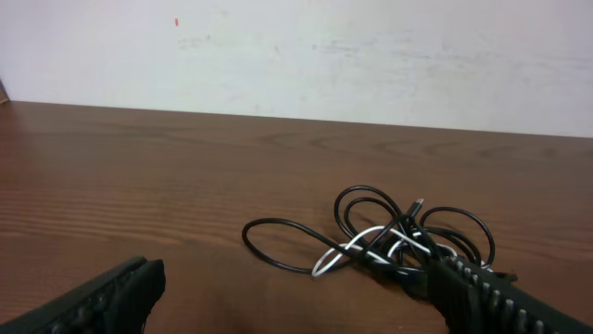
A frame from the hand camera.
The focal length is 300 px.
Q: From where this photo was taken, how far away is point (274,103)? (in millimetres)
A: Estimated at 602 mm.
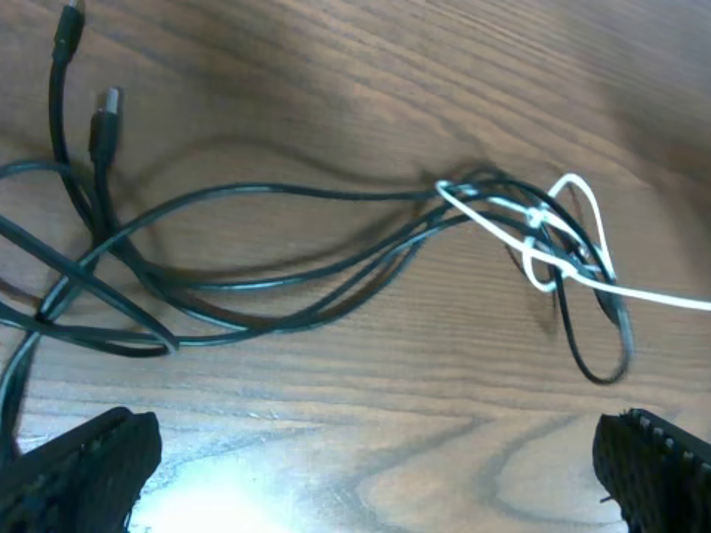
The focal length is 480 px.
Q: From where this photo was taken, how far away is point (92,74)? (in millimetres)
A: Estimated at 238 mm.
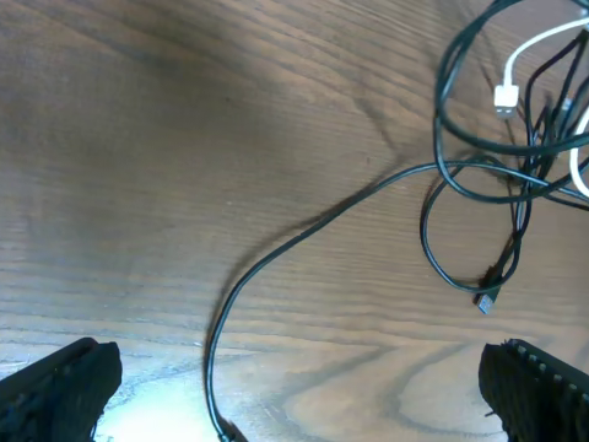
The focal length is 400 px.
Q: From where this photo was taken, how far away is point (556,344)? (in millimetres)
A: Estimated at 388 mm.
